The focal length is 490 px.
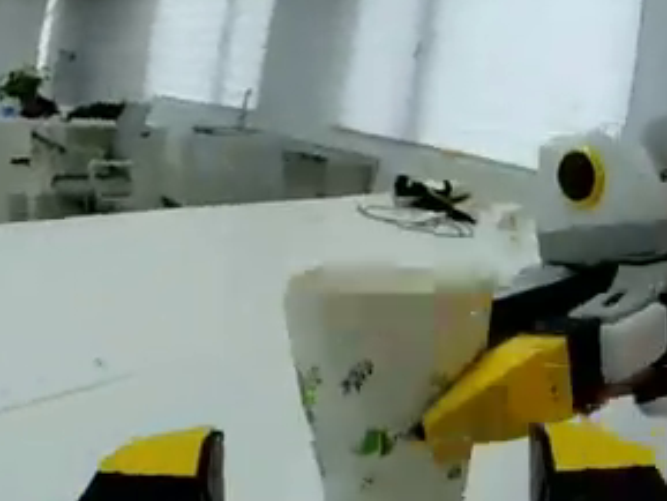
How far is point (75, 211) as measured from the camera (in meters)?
2.899

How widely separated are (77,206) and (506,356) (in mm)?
3248

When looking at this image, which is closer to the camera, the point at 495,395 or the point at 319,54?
the point at 495,395

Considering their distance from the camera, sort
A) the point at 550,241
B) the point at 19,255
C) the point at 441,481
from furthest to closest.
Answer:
1. the point at 19,255
2. the point at 550,241
3. the point at 441,481

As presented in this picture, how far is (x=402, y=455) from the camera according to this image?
0.493ft

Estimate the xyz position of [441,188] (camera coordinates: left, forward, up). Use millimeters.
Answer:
(-385, 1701, 221)

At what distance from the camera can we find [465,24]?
237.7cm

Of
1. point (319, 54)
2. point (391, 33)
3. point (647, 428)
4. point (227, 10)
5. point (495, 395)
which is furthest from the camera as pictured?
point (227, 10)

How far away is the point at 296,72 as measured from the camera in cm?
313.5

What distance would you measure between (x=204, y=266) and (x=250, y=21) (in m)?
3.083

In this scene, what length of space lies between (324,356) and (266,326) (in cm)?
55.1

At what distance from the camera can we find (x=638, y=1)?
1.791 metres

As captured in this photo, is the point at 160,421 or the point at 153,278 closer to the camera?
the point at 160,421

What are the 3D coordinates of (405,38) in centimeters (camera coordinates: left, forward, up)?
(-40.0, 261.2, 122.3)

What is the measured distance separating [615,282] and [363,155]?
8.694 ft

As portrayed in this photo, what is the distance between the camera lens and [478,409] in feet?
0.445

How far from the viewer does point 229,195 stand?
1.856m

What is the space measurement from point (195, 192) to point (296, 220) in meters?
0.699

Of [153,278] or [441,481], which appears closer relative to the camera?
[441,481]

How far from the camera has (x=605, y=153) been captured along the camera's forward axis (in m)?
0.192

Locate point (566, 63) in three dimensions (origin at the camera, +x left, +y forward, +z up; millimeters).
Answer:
(-1137, 2077, 912)

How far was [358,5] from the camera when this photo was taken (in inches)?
109.10

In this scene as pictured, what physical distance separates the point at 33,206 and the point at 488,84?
2979mm
